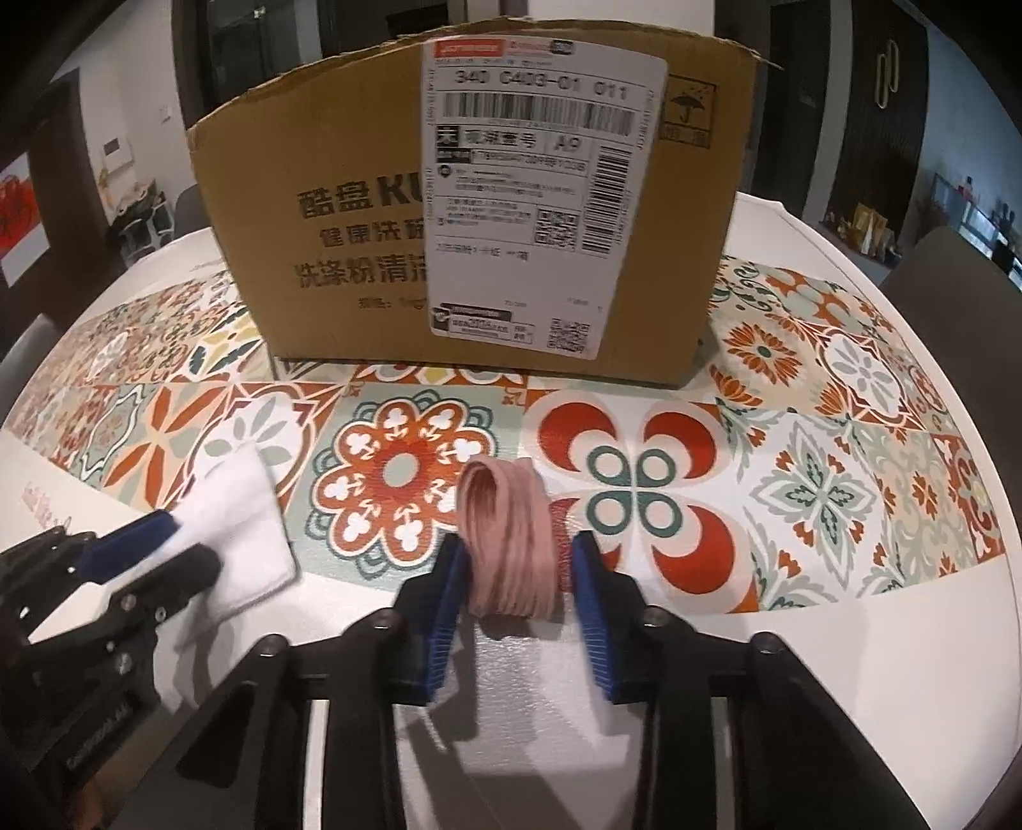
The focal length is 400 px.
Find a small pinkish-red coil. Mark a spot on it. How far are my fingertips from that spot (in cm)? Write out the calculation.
Where the fingertips would meet: pixel (520, 548), depth ≈ 12.9 cm
Small pinkish-red coil: pixel (505, 525), depth ≈ 10.4 cm
Ahead = object depth - fingertip depth = 10.4 - 12.9 = -2.5 cm
Right of the fingertips ≈ -0.4 cm
Down from the fingertips ≈ -1.4 cm
Total distance = sqrt(ahead^2 + right^2 + down^2) = sqrt((-2.5)^2 + (-0.4)^2 + (-1.4)^2) = 2.9 cm
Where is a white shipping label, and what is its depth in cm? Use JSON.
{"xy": [537, 131], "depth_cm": 9.4}
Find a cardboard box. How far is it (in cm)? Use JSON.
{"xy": [306, 168], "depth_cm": 10.7}
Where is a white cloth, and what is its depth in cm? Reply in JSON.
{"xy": [228, 514], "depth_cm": 13.6}
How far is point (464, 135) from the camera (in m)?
0.098
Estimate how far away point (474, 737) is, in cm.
9.1
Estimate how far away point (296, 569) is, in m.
0.124
